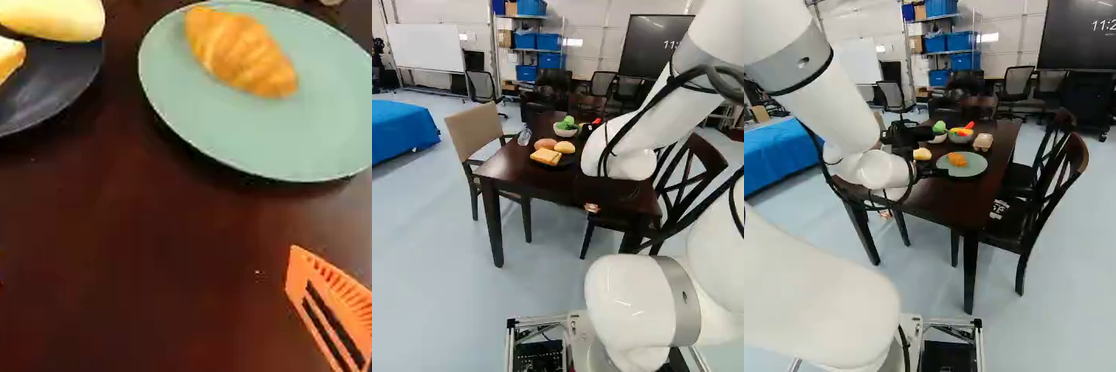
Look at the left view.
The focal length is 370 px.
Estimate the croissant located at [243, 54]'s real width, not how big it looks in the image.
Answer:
66 mm.
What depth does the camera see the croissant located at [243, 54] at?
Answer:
353 mm.
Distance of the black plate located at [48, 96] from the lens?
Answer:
338 mm.
